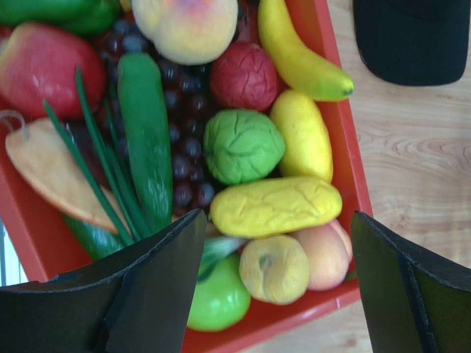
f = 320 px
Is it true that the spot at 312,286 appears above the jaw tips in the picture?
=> No
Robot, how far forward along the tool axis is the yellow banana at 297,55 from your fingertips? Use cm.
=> Approximately 18.6 cm
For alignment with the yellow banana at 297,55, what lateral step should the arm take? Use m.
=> Right: 0.015 m
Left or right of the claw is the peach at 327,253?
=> Right
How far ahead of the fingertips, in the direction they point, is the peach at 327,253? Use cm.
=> Approximately 6.2 cm
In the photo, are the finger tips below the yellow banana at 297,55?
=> Yes
